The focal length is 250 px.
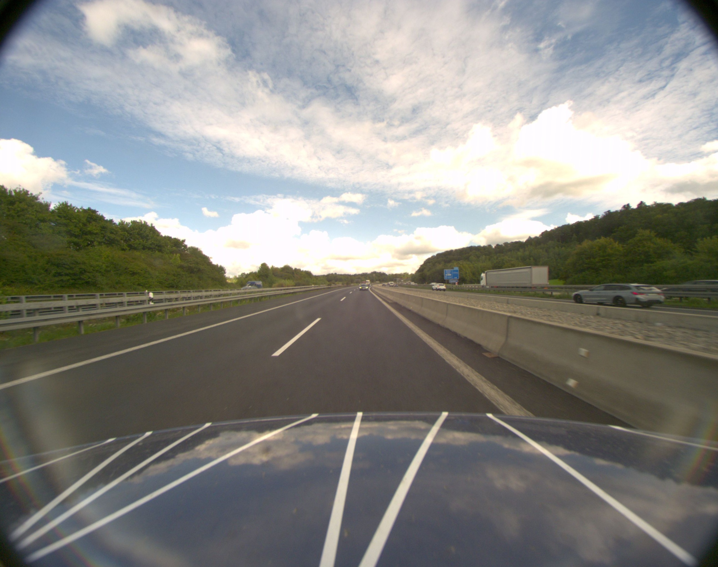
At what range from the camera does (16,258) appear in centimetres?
2395

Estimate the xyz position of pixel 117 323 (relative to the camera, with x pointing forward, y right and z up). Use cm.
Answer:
(1067, -1030, -156)

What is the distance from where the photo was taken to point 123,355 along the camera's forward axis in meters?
6.37

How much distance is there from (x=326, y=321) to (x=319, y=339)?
3680 mm

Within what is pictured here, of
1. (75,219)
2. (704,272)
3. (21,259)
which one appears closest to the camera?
(21,259)

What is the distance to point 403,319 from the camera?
11.3 metres

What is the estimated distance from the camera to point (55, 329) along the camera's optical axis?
975 centimetres

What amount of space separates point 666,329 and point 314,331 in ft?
27.4

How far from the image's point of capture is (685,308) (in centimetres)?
1242

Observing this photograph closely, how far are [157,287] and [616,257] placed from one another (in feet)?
237

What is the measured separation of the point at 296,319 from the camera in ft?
39.1

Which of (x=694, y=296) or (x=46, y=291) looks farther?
(x=46, y=291)

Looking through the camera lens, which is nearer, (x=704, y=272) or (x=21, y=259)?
(x=21, y=259)

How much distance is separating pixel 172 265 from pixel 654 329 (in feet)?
176

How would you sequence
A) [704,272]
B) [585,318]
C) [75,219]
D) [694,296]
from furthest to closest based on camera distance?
1. [75,219]
2. [704,272]
3. [694,296]
4. [585,318]

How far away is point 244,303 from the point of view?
70.8 ft

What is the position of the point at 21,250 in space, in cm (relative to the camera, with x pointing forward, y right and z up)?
(2500, -3361, 351)

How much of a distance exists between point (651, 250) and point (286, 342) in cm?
5050

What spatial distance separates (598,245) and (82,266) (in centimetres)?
7212

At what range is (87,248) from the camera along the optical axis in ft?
115

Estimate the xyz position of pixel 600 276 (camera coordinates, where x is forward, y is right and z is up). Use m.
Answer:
(40.77, 38.80, 1.66)

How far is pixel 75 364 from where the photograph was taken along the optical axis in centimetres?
571

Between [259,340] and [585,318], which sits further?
[259,340]
